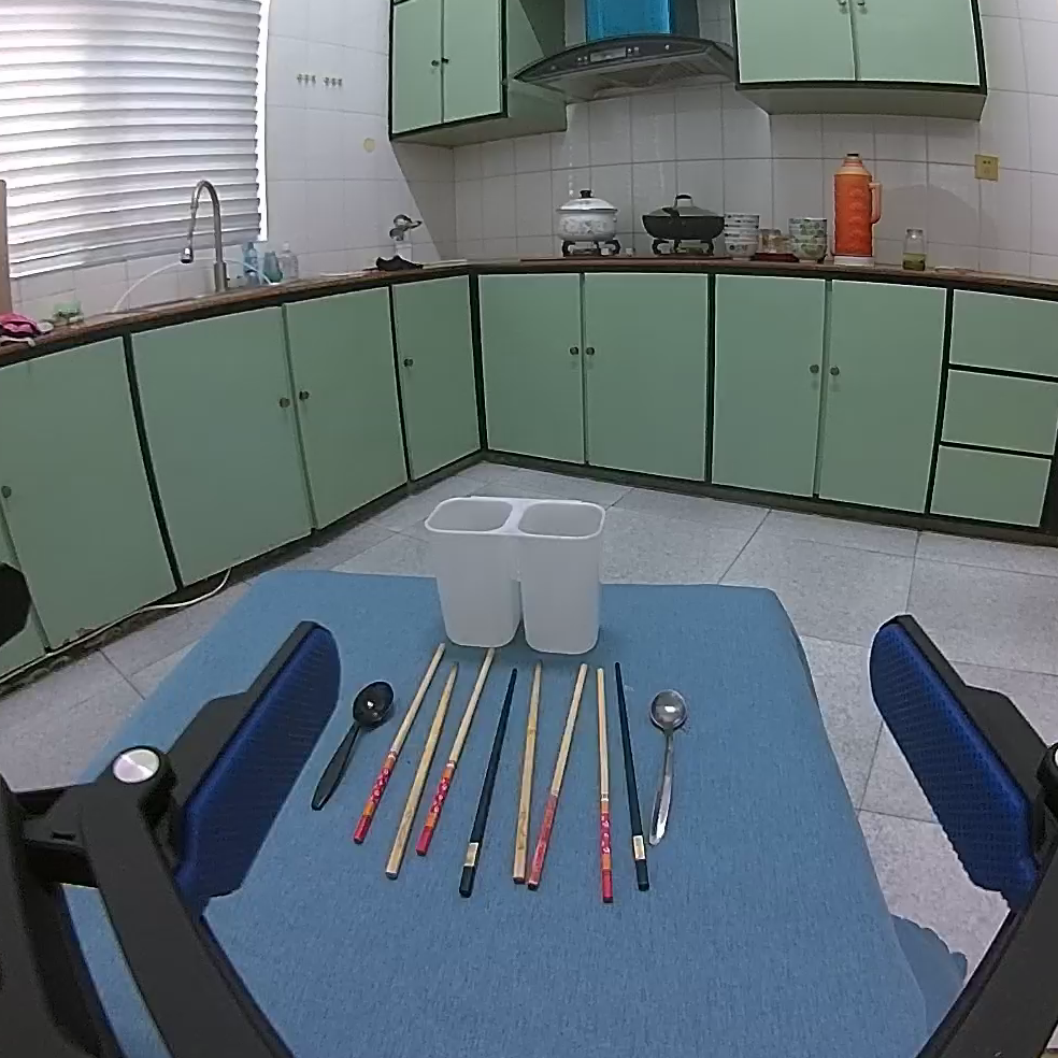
the white two-compartment holder at (505,558) how wide
(Unit: inches)
Answer:
I'd put it at 5.6 inches.
The orange flask vs the black spoon at (374,699), which is nearer the lens?
Answer:
Looks like the black spoon.
Depth to the white two-compartment holder at (505,558), please. (Unit: inches)
Answer:
21.3 inches.
